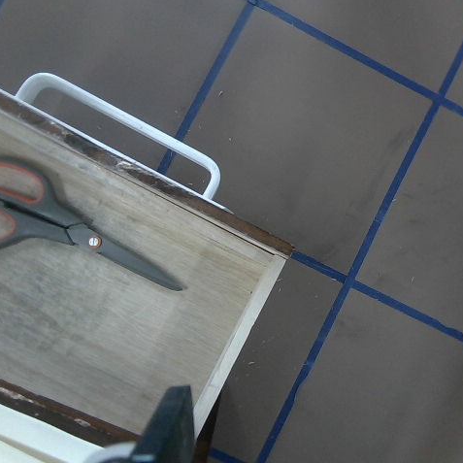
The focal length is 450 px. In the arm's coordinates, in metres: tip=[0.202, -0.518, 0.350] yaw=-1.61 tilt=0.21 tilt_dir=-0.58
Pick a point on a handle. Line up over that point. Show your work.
Handle: pixel (40, 82)
Spot straight below the gripper: (274, 305)
Offset right in the picture ≈ -0.185 m
Offset up in the picture ≈ 0.191 m
Picture right, in the arm's axes = (cos(yaw), sin(yaw)) = (cos(-1.61), sin(-1.61)) = (-0.039, -0.999)
Picture up, in the arm's axes = (-sin(yaw), cos(yaw)) = (0.999, -0.039)
Move = offset right × picture right + offset up × picture up = -0.185 × (-0.039, -0.999) + 0.191 × (0.999, -0.039) = (0.198, 0.177) m
Target = tip + move = (0.202, -0.518) + (0.198, 0.177) = (0.400, -0.341) m
Length of the move = √(0.198² + 0.177²) = 0.266 m
Lined up before the move (within 0.02 m)? 0.266 ≥ 0.02, so no
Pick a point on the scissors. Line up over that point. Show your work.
Scissors: pixel (24, 211)
Spot straight below the gripper: (274, 305)
Offset right in the picture ≈ -0.209 m
Offset up in the picture ≈ 0.095 m
Picture right, in the arm's axes = (cos(yaw), sin(yaw)) = (cos(-1.61), sin(-1.61)) = (-0.039, -0.999)
Picture up, in the arm's axes = (-sin(yaw), cos(yaw)) = (0.999, -0.039)
Move = offset right × picture right + offset up × picture up = -0.209 × (-0.039, -0.999) + 0.095 × (0.999, -0.039) = (0.103, 0.205) m
Target = tip + move = (0.202, -0.518) + (0.103, 0.205) = (0.305, -0.313) m
Length of the move = √(0.103² + 0.205²) = 0.229 m
Lined up before the move (within 0.02 m)? 0.229 ≥ 0.02, so no
